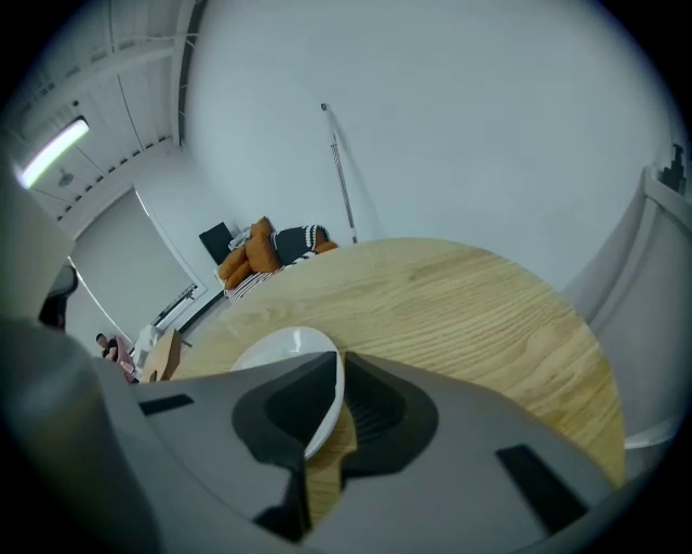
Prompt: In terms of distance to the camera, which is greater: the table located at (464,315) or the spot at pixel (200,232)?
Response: The spot at pixel (200,232) lies farther out.

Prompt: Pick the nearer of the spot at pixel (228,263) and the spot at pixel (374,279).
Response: That would be the spot at pixel (374,279).

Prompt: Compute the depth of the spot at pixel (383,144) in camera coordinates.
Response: About 45.7 cm from the camera.

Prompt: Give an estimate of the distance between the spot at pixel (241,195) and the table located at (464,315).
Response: Roughly 186.6 cm.

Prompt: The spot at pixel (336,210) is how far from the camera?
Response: 79.4 cm.

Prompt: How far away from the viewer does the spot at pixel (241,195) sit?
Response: Around 137.4 cm.

